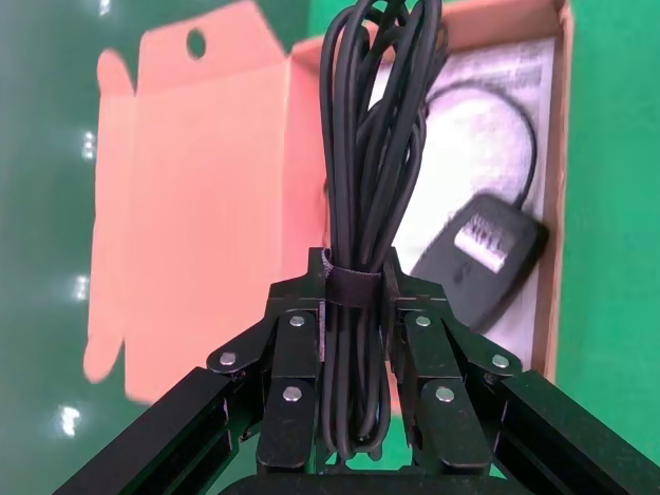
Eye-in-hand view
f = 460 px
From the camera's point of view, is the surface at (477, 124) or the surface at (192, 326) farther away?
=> The surface at (192, 326) is deeper.
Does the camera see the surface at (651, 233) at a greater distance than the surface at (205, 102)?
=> no
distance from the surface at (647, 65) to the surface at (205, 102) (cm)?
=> Roughly 29.5 centimeters.
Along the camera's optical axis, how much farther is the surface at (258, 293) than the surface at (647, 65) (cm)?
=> 9.0 centimeters, approximately.
